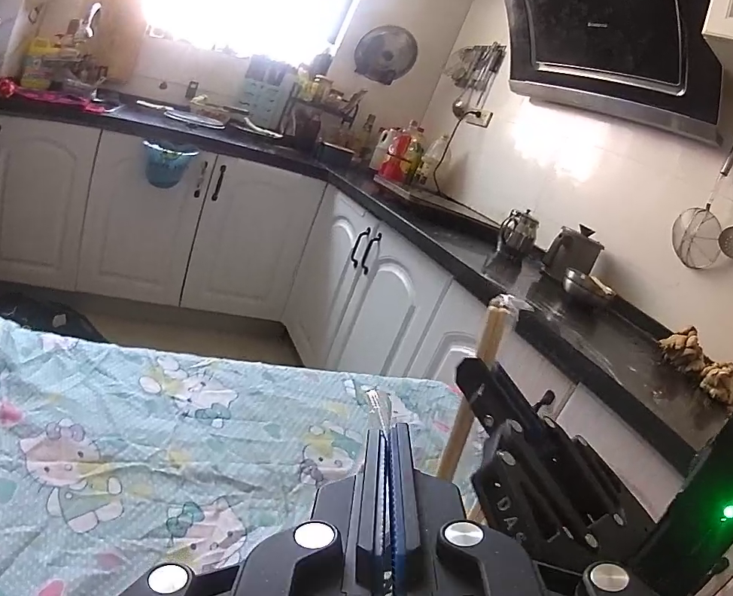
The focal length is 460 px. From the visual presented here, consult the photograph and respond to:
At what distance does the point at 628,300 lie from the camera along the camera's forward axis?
1145mm

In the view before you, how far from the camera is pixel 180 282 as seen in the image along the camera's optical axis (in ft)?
5.210

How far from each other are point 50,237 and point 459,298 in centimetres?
133.1

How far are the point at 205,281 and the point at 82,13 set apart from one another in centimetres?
116.1

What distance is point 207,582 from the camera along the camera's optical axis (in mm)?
66

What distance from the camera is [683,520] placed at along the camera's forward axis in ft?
0.364

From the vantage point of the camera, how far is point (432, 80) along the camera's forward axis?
2.112 m

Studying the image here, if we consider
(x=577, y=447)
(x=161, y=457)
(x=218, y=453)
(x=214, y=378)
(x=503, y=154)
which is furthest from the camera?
(x=503, y=154)

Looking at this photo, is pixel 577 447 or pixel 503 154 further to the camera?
pixel 503 154

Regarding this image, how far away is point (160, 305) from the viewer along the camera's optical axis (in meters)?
1.601

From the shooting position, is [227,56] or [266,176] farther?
[227,56]

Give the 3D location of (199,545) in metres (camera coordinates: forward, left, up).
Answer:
(0.325, 0.140, -0.201)

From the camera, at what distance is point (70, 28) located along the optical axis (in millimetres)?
1200

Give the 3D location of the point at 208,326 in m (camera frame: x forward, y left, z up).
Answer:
(1.689, 0.600, -0.103)

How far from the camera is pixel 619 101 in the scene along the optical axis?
1.142 m

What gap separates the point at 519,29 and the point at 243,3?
1.180 m

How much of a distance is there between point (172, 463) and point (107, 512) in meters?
0.089
